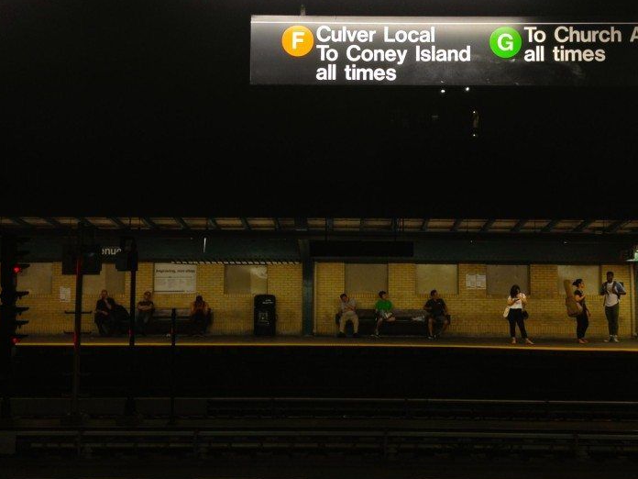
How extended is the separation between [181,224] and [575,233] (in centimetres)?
891

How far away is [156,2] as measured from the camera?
415 inches

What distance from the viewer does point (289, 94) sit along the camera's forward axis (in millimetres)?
13354

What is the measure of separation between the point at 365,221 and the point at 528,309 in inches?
289

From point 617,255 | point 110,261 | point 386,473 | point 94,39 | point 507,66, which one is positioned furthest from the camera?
point 617,255

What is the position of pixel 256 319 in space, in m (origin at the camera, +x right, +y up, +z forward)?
(-1.74, -2.23, 19.83)

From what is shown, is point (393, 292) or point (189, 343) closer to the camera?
point (189, 343)

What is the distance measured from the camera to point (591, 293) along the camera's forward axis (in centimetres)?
2002

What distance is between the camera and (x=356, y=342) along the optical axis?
15135 millimetres

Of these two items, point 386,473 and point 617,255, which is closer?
point 386,473

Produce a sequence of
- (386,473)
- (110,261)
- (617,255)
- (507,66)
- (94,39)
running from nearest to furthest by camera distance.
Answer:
(507,66)
(386,473)
(94,39)
(110,261)
(617,255)

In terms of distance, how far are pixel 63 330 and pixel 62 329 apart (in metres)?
0.04

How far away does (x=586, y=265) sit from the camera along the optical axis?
2008 cm

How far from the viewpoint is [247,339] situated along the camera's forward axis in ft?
59.2

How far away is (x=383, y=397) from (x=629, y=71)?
8.35m

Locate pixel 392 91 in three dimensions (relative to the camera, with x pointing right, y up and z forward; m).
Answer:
(1.30, 2.60, 12.34)

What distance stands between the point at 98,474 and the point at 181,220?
24.5ft

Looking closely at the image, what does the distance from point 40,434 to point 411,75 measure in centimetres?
671

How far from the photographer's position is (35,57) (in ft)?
38.4

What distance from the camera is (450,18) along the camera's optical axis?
17.7ft

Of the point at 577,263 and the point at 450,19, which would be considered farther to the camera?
the point at 577,263

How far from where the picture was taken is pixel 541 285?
793 inches

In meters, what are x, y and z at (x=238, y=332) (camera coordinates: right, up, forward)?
(-2.28, -2.65, 20.35)
